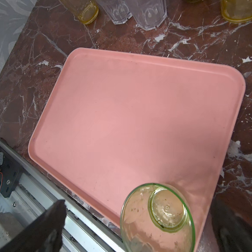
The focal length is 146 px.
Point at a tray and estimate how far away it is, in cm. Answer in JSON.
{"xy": [136, 105], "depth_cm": 27.2}
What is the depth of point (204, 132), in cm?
21.7
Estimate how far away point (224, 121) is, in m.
0.210
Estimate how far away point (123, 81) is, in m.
0.297
